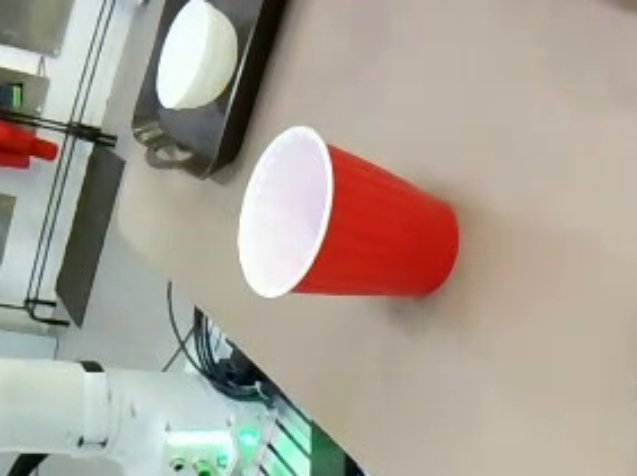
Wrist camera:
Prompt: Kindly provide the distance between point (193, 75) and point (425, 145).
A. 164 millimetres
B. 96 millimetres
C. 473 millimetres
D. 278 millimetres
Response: D

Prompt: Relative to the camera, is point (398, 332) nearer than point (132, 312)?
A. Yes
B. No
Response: A

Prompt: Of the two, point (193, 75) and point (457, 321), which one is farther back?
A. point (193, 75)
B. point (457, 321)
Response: A

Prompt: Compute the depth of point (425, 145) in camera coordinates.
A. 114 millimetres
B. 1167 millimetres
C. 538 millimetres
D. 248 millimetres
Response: C

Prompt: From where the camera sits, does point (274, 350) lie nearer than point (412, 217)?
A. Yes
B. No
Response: B

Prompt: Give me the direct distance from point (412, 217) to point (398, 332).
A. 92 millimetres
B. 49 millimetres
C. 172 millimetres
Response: A

